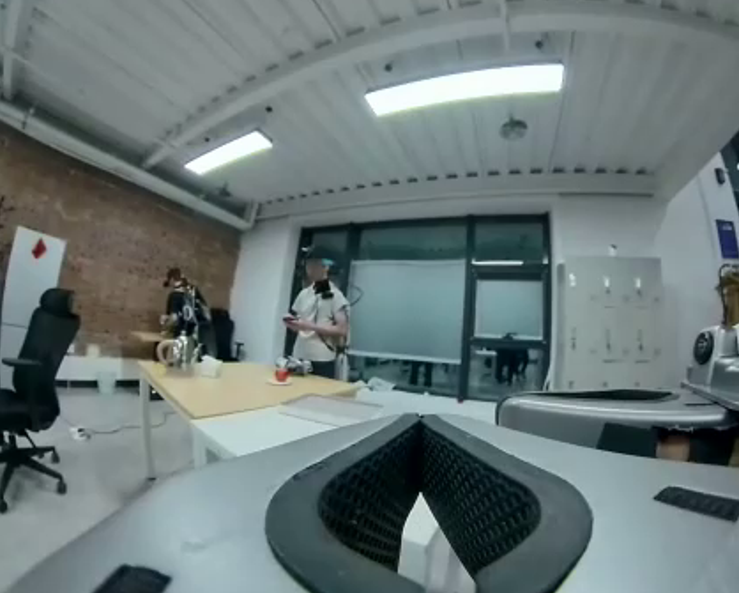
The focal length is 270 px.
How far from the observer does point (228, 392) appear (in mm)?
1187

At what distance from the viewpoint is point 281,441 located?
0.750 meters

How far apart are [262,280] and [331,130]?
8.279ft

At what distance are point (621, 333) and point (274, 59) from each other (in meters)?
3.346

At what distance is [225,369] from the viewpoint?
167.4 cm

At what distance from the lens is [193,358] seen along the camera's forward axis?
1.390 meters

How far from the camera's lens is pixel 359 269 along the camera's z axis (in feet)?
12.005

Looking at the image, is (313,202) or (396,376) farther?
(313,202)

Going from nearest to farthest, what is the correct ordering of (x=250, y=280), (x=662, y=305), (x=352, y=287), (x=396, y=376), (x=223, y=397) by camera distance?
(x=223, y=397)
(x=662, y=305)
(x=396, y=376)
(x=352, y=287)
(x=250, y=280)

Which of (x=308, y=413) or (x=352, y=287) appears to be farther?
(x=352, y=287)

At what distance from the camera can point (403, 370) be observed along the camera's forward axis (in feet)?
10.393

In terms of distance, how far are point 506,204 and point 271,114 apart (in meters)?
2.535

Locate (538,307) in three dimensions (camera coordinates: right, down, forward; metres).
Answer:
(1.820, 0.132, 2.544)

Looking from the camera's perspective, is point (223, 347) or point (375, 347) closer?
point (375, 347)

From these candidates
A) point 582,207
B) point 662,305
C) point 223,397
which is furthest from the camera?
point 582,207

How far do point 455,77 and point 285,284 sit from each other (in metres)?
3.395

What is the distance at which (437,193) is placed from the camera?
2820mm

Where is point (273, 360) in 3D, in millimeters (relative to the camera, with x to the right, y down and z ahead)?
(-1361, 892, 3704)

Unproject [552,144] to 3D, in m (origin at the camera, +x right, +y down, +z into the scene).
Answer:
(1.622, -1.394, 1.857)

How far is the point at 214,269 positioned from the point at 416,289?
10.323 ft

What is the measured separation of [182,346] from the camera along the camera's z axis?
1341mm

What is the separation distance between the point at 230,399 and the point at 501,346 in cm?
255.6

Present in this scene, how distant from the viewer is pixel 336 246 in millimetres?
3882
